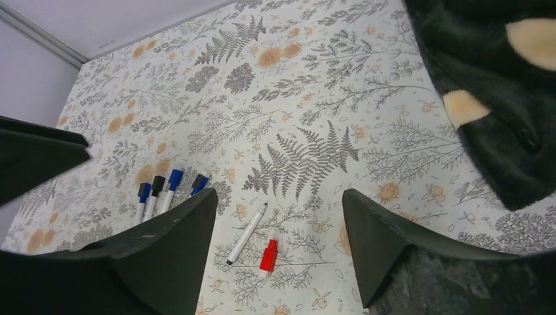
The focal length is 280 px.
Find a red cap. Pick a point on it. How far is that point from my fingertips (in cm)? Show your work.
Where the fingertips would meet: at (279, 195), depth ≈ 14.9 cm
Red cap: at (271, 252), depth ≈ 31.8 cm
Forward = object depth - fingertip depth = 31.8 - 14.9 = 16.9 cm
Right of the fingertips ≈ -1.0 cm
Down from the fingertips ≈ 8.4 cm
Total distance = √(forward² + right² + down²) = √(16.9² + (-1.0)² + 8.4²) = 18.9 cm
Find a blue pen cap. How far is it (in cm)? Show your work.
Pixel: (176, 175)
Edge pixels: (171, 190), (178, 169)
Size in the image = √((178 - 171)² + (190 - 169)²) = 22 px
Physical size ≈ 3.3 cm
Depth = focal length × physical size / size in the image = 280 × 3.3 / 22 = 42.0 cm
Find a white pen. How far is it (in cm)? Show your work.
Pixel: (252, 226)
Edge pixels: (228, 264), (266, 203)
Size in the image = √((266 - 228)² + (264 - 203)²) = 72 px
Physical size ≈ 8.5 cm
Depth = focal length × physical size / size in the image = 280 × 8.5 / 72 = 33.1 cm
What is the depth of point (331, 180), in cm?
33.3
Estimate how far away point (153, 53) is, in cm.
63.3
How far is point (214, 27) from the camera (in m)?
0.568
